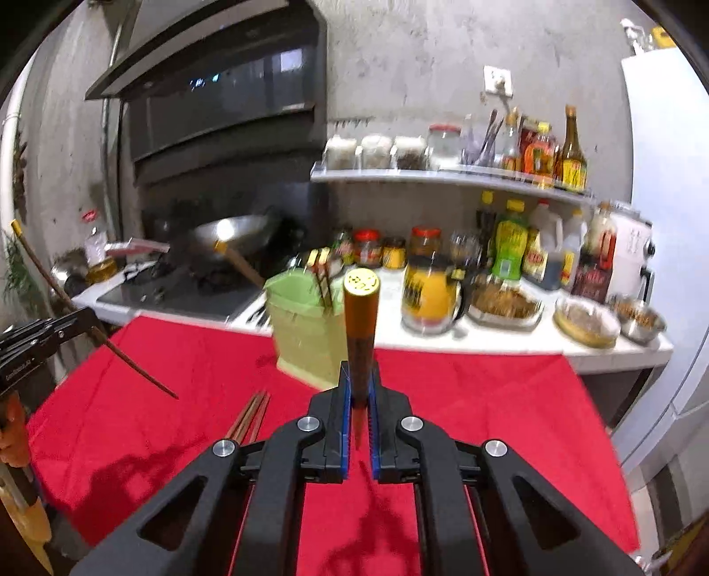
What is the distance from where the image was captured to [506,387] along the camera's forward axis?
0.352 meters

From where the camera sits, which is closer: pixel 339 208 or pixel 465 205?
pixel 465 205

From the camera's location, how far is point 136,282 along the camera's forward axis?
2.480 ft

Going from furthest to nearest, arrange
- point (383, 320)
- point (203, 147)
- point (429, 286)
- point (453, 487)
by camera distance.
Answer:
point (203, 147) → point (383, 320) → point (429, 286) → point (453, 487)

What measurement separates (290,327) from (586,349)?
0.570 m

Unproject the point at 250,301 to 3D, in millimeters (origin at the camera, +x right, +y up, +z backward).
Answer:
(-259, 2, -623)

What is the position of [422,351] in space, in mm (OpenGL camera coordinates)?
(111, -82, -451)

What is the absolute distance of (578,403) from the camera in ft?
0.965

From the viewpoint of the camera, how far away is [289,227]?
84.9 cm

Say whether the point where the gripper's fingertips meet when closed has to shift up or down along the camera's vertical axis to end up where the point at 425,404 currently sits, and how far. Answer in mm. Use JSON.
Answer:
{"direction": "down", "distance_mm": 101}

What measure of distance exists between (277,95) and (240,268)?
639 millimetres

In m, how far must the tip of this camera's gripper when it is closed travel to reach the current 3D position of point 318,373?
0.260

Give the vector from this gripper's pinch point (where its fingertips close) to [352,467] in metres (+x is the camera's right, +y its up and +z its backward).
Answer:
(-0.007, -0.146, -0.133)

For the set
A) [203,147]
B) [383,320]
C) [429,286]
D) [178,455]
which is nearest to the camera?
[178,455]

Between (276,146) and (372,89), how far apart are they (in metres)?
0.335

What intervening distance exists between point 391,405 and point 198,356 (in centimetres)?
46.6

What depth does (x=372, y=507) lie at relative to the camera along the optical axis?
217mm

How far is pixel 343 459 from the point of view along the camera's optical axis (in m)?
0.065

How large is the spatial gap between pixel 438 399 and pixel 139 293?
893mm

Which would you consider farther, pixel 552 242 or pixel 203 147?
pixel 203 147

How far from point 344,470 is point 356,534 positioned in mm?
217

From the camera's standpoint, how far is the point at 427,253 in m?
0.731

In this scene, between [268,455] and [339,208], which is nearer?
[268,455]

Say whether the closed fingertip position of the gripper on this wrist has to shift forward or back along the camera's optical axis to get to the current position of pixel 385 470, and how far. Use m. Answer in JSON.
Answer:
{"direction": "back", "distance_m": 0.068}

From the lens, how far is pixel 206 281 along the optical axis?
72.4 centimetres

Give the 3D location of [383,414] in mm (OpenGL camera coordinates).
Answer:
(8, -35, -82)

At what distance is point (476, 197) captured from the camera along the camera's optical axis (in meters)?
0.698
